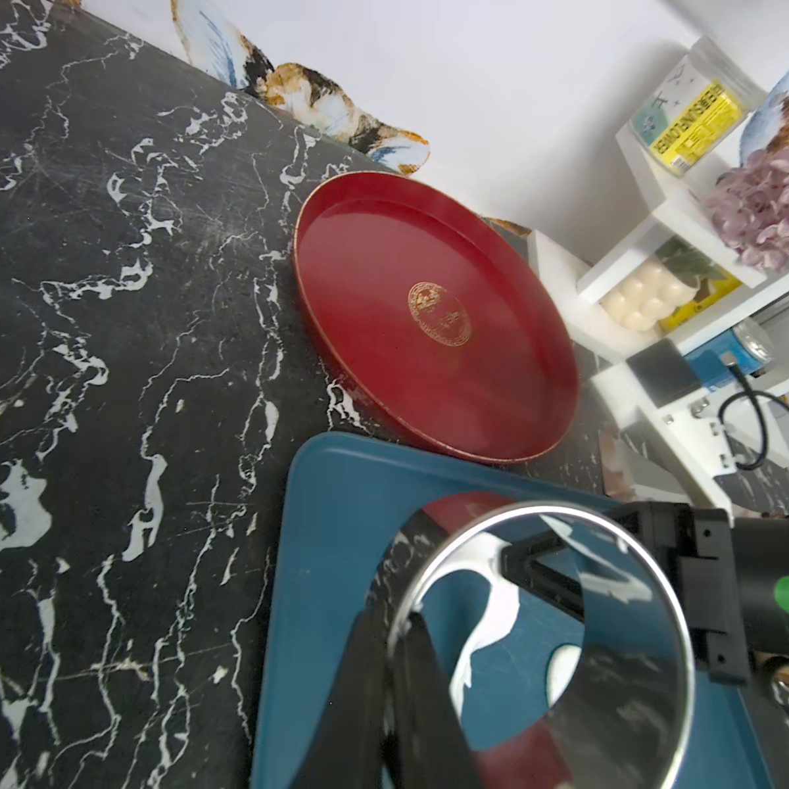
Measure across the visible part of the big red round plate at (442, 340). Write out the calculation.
Physical span: about 29.6 cm
Edge pixels: (308, 198), (555, 445)
Span in pixels = sqrt((555 - 308)^2 + (445 - 198)^2) = 349 px
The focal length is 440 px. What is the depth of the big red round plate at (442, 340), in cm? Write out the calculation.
Depth = focal length * physical span / span in pixels = 440 * 29.6 / 349 = 37.3 cm
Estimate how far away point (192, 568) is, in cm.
22.6
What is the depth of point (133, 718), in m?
0.189
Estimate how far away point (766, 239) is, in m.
0.400
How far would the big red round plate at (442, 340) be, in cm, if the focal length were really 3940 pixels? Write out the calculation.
Depth = focal length * physical span / span in pixels = 3940 * 29.6 / 349 = 334.2 cm
